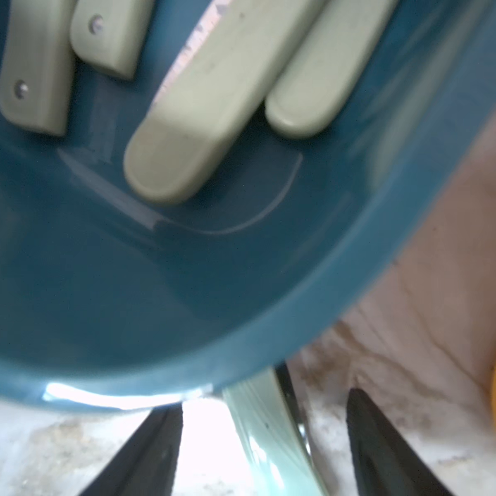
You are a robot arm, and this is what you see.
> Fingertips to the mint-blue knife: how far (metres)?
Close to 0.011 m.
